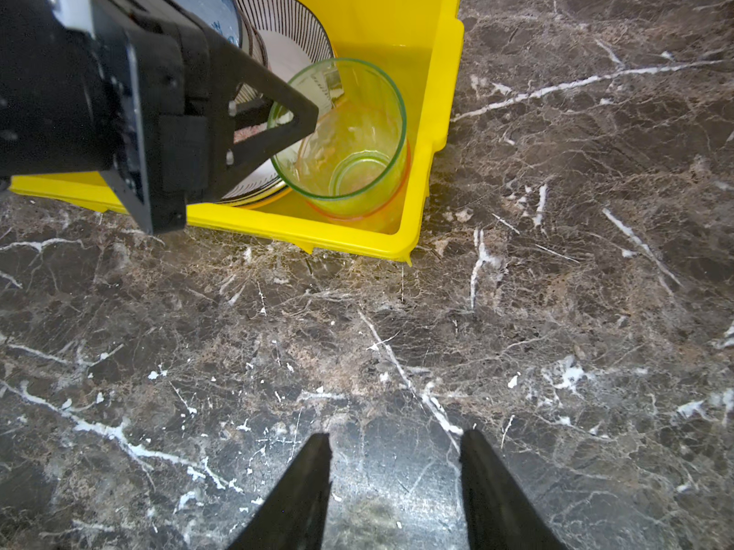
1. Which object, point [389, 37] or point [105, 217], has more distance to the camera?
point [105, 217]
2. Of the two, point [478, 363] and point [458, 100], which one is farther back?
point [458, 100]
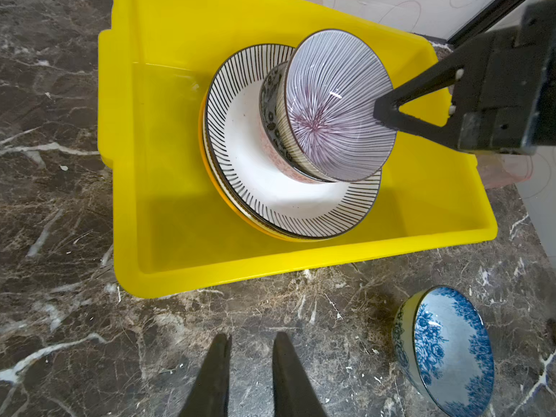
3. Which object, point [77, 223] or point [524, 117], has more distance to the camera?
point [77, 223]
4. Of the two, point [503, 365] and point [192, 368], which one is farther back?
point [503, 365]
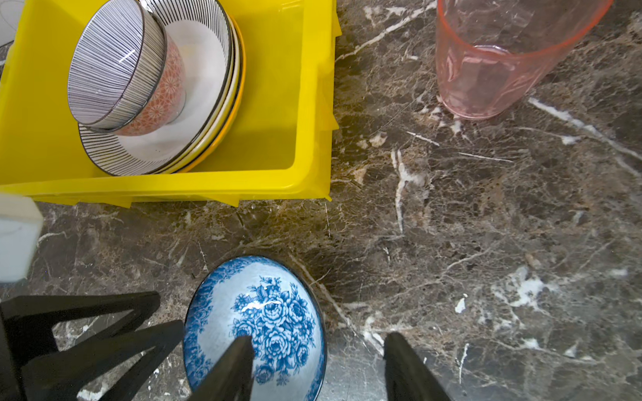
5. Which object, point [42, 381] or point [69, 52], has more distance to the camera?
point [69, 52]
6. Of the two, point [231, 82] and point [569, 396], which one is farther back?
point [231, 82]
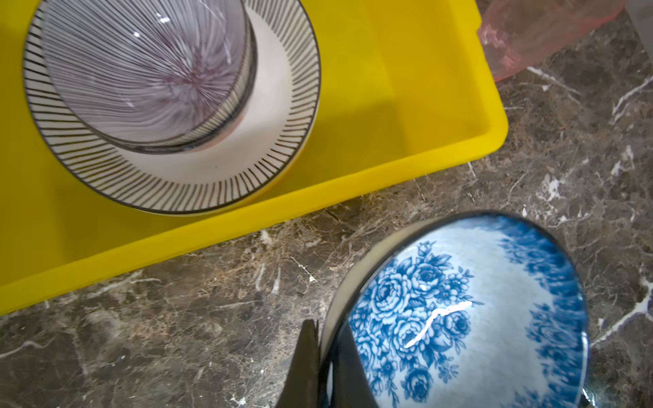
7. Which object, point [589, 279] or point [457, 313], has more distance to the camera?
point [589, 279]
8. Of the two, point [112, 110] and point [321, 228], which one is farther back?
point [321, 228]
